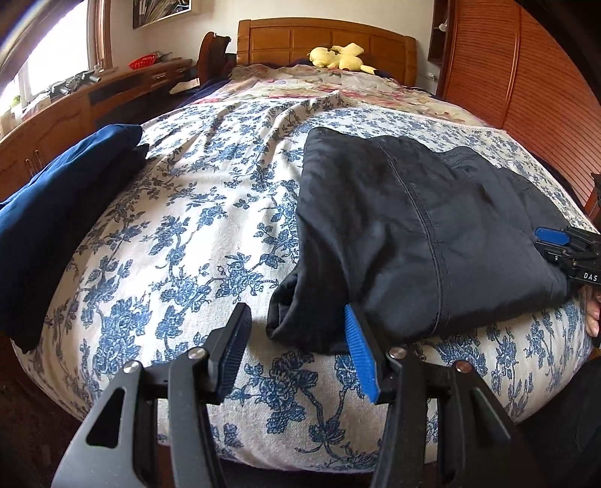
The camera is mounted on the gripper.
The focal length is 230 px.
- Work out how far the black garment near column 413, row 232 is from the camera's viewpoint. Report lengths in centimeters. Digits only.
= 14.8
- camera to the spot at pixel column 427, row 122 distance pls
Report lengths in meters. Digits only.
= 0.581
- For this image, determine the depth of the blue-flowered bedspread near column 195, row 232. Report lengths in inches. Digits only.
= 7.4
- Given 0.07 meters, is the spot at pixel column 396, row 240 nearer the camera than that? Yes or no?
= no
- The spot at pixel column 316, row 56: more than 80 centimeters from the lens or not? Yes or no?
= yes
